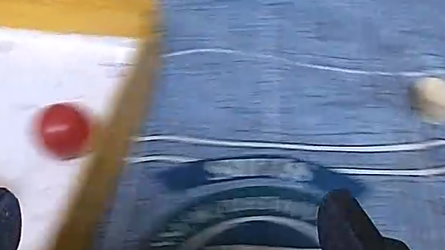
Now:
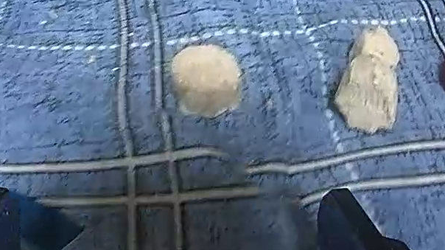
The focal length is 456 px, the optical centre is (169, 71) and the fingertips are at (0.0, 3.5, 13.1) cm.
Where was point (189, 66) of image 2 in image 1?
[433, 89]
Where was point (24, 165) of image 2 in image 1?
[318, 146]
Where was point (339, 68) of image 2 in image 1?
out of view
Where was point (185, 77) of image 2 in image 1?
[431, 96]
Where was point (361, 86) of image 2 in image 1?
out of view
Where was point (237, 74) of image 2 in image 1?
out of view
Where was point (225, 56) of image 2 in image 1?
out of view
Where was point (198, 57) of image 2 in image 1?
[431, 86]
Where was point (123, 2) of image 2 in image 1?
[371, 42]
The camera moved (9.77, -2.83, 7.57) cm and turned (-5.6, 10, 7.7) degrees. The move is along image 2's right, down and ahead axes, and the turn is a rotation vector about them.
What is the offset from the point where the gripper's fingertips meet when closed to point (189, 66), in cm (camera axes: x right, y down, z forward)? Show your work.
Match in image 1: (433, 89)
Lens distortion: too large to triangulate
Estimated depth ≈ 17.3 cm
Right of the camera = (x − centre x) × depth / focal length = (189 − 169) × 17.3 / 456 = 0.8 cm
Down from the camera = (y − centre y) × depth / focal length = (66 − 71) × 17.3 / 456 = -0.2 cm
From the fingertips = (right, down, depth) − fingertips = (0.8, -0.2, 17.3) − (0.0, 3.5, 13.1) = (0.8, -3.7, 4.2) cm
Between the fingers? no
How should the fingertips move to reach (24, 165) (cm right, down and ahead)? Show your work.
Match in image 1: (318, 146)
Lens distortion: too large to triangulate
Estimated depth ≈ 16.5 cm
Right of the camera ≈ -5.5 cm
Down from the camera ≈ 3.6 cm
From the fingertips = (right, down, depth) − fingertips = (-5.5, 3.6, 16.5) − (0.0, 3.5, 13.1) = (-5.5, 0.1, 3.4) cm
Between the fingers? no
